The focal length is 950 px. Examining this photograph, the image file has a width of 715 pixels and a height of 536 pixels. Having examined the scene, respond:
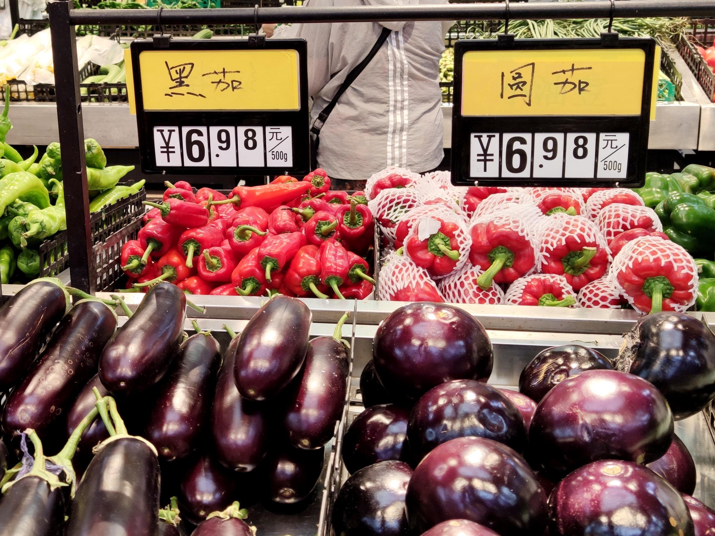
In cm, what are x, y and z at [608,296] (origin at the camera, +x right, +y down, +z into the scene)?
(49, 5, 202)

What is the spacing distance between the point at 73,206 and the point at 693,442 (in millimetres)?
1111

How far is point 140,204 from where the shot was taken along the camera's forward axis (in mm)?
2412

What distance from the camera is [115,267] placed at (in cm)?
223

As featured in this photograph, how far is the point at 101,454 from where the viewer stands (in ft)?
3.71

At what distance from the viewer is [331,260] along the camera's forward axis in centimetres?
218

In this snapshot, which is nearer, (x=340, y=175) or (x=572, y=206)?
(x=572, y=206)

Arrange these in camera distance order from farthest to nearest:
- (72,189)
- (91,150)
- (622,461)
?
(91,150) > (72,189) > (622,461)

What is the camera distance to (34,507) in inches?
41.7

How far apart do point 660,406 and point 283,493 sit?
50 centimetres

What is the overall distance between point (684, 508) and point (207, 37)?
120cm

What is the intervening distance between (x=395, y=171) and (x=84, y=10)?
1129mm

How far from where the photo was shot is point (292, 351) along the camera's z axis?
1.33 m

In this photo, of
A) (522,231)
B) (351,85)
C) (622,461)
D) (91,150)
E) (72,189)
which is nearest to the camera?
(622,461)

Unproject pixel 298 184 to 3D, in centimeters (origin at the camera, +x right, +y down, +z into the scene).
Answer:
(-16, -22, 252)

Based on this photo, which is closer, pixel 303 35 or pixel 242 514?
pixel 242 514

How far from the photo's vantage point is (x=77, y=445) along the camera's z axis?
127 centimetres

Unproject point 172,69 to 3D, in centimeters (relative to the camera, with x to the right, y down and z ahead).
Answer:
(-32, -34, 158)

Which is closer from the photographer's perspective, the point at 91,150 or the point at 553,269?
the point at 553,269

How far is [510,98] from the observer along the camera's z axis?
1576mm

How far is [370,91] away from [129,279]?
4.39 ft

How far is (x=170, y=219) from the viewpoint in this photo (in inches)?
90.4

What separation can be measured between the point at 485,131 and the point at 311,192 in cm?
98
